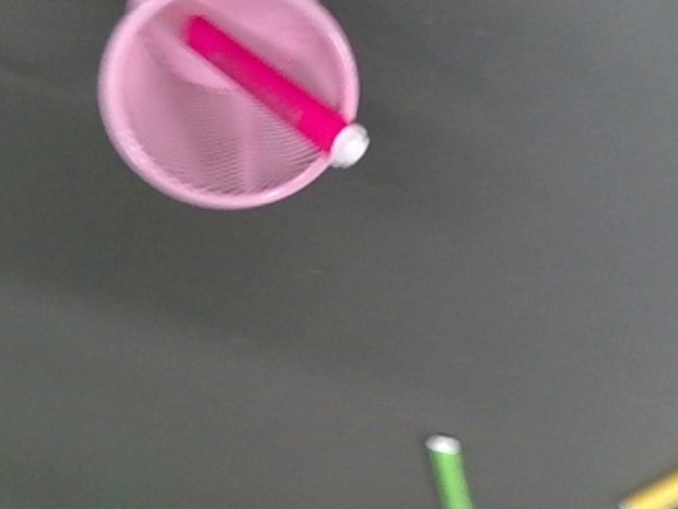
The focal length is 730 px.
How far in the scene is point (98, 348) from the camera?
0.455m

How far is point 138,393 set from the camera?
484 mm

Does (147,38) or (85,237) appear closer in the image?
(147,38)

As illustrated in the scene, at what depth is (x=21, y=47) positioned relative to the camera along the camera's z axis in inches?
13.30

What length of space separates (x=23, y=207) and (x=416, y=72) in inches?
8.58

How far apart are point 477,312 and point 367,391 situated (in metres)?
0.098

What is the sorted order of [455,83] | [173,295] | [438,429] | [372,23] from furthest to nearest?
[438,429], [173,295], [455,83], [372,23]

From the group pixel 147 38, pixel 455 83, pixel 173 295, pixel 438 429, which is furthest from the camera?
pixel 438 429

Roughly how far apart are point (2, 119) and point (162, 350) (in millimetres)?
174

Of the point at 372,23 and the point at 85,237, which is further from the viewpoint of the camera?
the point at 85,237

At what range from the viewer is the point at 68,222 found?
1.304ft

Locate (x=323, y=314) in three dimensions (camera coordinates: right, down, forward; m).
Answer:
(-0.010, 0.039, 0.464)

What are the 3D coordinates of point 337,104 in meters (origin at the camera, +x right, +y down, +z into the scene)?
(-0.001, -0.056, 0.282)

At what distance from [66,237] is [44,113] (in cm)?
7.4

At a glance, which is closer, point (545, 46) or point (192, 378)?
point (545, 46)

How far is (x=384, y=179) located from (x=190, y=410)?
219 mm

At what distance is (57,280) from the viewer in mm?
419

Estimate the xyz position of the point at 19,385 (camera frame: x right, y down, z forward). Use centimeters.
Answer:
(-21.0, 8.6, 46.6)

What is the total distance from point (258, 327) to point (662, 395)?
325mm

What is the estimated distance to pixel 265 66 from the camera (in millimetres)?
270

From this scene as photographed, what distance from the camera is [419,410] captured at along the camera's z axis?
1.758 feet

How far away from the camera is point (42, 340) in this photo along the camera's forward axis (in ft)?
1.460

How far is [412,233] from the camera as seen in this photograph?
0.435 meters
